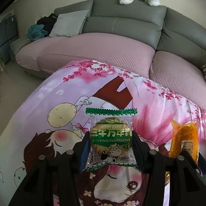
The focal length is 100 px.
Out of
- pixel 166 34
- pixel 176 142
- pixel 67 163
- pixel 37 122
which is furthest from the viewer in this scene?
pixel 166 34

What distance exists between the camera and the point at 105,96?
9.05 inches

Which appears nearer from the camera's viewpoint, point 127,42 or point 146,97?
point 146,97

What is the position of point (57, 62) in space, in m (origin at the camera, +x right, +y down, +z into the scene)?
(-0.270, -0.241, 0.496)

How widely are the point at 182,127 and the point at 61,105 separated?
0.246 meters

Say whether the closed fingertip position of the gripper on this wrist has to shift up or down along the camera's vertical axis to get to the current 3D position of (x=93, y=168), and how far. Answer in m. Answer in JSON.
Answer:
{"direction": "down", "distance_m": 0.030}

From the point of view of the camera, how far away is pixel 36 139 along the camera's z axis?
0.519 ft

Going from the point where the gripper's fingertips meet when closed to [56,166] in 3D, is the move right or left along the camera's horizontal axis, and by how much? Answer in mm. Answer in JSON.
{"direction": "left", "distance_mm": 49}

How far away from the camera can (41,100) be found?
0.221 m

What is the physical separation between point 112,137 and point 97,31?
100.1 centimetres

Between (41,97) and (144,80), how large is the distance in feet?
1.042

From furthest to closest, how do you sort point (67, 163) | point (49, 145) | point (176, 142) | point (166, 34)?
point (166, 34)
point (49, 145)
point (176, 142)
point (67, 163)

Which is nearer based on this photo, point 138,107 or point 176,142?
point 176,142

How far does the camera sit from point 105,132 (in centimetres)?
10.3

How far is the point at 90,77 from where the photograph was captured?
28.0cm

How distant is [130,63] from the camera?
0.384 m

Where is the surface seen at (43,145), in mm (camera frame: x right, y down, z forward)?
(-121, 80, 153)

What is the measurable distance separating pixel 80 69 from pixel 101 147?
276 mm

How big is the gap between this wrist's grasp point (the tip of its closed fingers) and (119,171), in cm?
8.0

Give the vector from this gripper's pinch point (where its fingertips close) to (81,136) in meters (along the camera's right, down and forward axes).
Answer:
(-0.051, 0.018, 0.043)

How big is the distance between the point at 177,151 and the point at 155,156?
9.3 cm

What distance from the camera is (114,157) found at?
9.1cm

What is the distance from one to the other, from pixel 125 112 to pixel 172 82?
34.3 cm

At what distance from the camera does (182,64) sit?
1.399ft

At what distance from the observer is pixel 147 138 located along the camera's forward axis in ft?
0.573

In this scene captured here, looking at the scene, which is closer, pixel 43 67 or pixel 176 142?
pixel 176 142

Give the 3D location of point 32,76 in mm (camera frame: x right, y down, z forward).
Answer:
(-974, -377, 1045)
